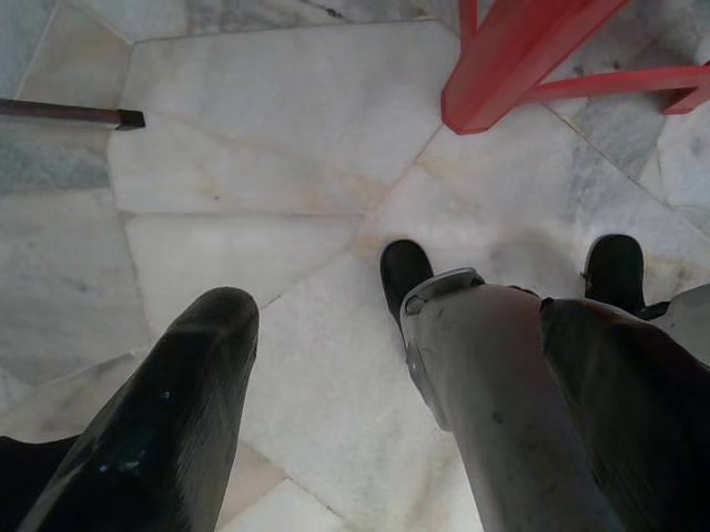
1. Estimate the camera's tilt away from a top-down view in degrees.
4°
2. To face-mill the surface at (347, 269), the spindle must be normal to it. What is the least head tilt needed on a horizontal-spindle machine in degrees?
90°
